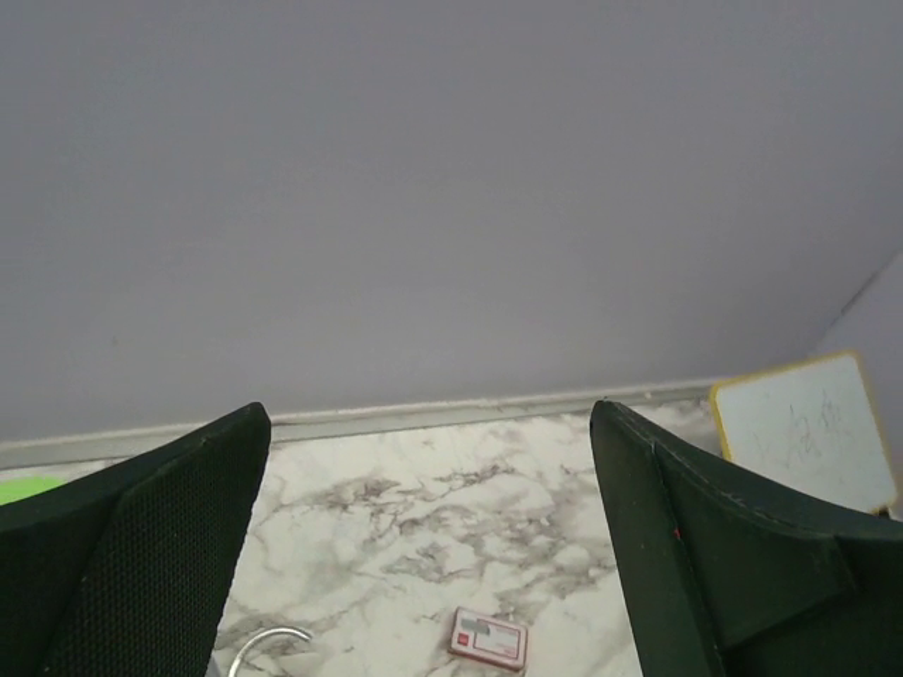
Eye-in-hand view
The lateral shift required before the jaws line up with the small red-white box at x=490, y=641 is 3.8 cm to the right.
Depth-wise, along the approach, the small red-white box lies in front of the fingers by 3.4 cm.
